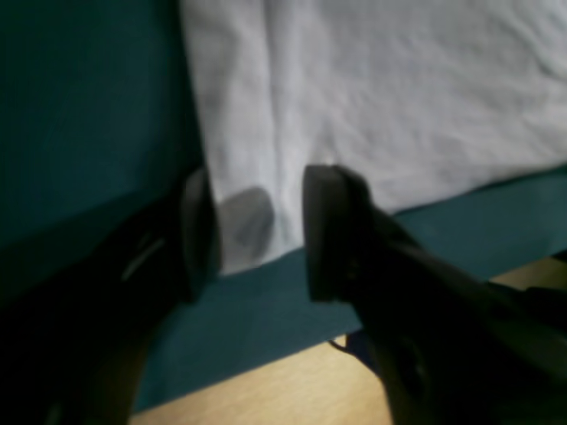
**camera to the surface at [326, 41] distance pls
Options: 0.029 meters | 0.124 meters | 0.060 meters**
0.124 meters

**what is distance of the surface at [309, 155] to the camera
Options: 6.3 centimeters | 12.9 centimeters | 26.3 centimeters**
12.9 centimeters

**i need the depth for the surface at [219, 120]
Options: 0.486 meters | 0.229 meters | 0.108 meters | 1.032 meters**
0.108 meters

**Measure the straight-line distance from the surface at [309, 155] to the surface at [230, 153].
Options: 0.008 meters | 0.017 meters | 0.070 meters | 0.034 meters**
0.034 meters

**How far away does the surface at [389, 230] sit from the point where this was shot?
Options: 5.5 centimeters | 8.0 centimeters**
8.0 centimeters

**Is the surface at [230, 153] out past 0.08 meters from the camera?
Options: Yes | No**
Yes

